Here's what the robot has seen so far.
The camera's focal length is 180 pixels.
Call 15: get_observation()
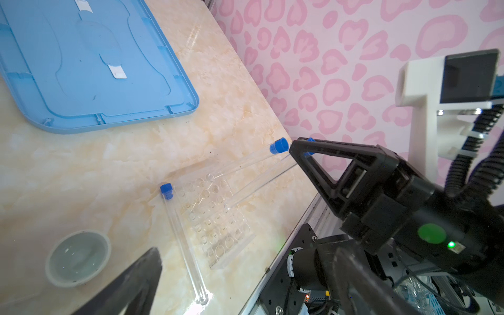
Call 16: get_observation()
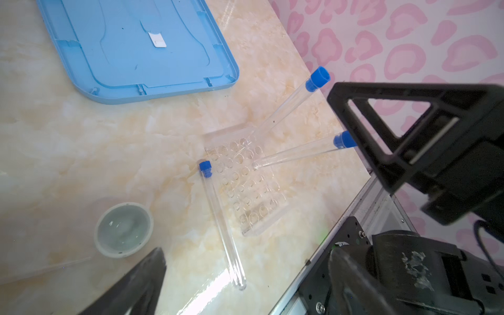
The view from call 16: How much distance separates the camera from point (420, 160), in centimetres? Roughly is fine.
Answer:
The camera sees point (420, 160) at a depth of 10 cm.
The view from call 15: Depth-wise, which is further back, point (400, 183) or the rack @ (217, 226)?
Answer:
Looking at point (400, 183) and the rack @ (217, 226), the one further back is the rack @ (217, 226).
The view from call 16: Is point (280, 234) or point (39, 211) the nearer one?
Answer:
Weighing point (280, 234) against point (39, 211) for camera distance, the nearer is point (39, 211).
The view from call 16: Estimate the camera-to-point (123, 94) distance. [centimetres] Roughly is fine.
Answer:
The estimated depth of point (123, 94) from the camera is 23 cm.
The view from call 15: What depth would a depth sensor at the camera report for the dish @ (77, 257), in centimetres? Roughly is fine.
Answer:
The depth of the dish @ (77, 257) is 18 cm.
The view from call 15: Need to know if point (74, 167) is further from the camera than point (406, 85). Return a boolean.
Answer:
true
